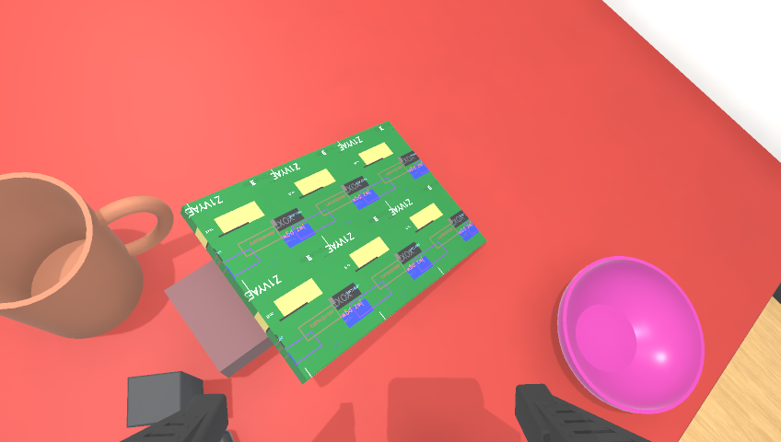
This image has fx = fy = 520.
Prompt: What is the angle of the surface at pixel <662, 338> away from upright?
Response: 47°

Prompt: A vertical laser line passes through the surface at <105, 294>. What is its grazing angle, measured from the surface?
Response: 0°

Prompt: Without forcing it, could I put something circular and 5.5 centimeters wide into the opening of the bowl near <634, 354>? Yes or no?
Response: yes

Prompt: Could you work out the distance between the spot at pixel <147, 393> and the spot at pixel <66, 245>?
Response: 16.1 centimeters

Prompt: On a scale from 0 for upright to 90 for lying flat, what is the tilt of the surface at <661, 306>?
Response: 37°

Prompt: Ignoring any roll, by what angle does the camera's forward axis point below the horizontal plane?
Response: 67°

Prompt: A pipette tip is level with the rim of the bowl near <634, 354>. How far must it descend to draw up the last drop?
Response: 3.8 centimeters

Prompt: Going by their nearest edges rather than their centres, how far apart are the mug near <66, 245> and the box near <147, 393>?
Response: 5.3 centimeters

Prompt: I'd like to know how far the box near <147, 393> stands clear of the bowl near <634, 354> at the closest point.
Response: 25.7 centimeters

